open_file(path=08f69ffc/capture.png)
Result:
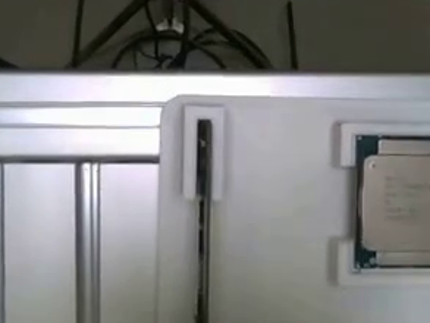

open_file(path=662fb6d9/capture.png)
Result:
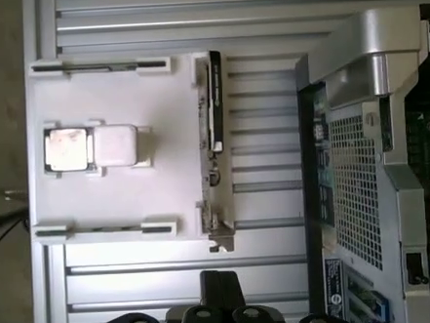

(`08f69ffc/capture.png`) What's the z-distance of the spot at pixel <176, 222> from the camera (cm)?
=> 23.8 centimetres
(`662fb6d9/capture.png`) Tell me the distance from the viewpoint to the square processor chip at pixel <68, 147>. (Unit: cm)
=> 38.4 centimetres
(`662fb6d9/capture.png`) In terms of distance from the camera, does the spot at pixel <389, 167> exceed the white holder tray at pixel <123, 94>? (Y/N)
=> N
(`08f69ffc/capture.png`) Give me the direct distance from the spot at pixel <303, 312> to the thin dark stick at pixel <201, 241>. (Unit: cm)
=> 5.4 centimetres
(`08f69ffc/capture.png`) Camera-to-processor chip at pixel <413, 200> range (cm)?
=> 22.8 centimetres
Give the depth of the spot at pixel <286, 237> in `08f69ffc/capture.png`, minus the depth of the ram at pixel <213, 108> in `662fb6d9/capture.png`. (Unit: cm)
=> -9.4 centimetres
